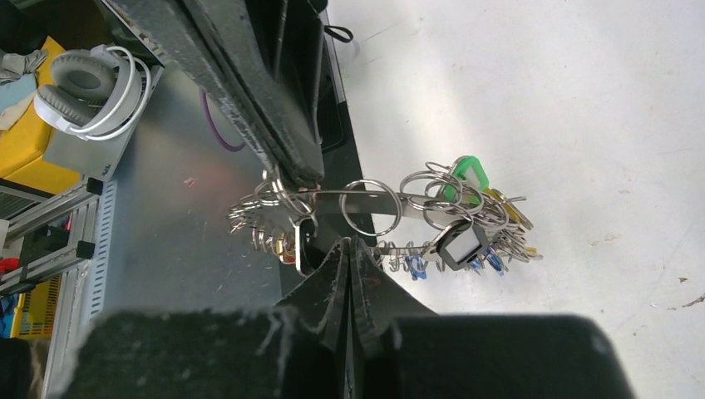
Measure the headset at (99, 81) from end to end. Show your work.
True size ≈ 18.2 cm
Edge pixels: (74, 134), (117, 45)
Size in the image = √((117 − 74)² + (134 − 45)²) = 99 px
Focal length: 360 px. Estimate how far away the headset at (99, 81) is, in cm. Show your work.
Depth = focal length × true size / size in the image = 360 × 18.2 / 99 = 66.2 cm
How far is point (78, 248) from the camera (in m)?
0.59
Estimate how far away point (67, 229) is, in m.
0.67
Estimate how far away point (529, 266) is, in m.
0.31
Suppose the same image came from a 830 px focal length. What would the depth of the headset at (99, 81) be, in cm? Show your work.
Depth = focal length × true size / size in the image = 830 × 18.2 / 99 = 152.6 cm
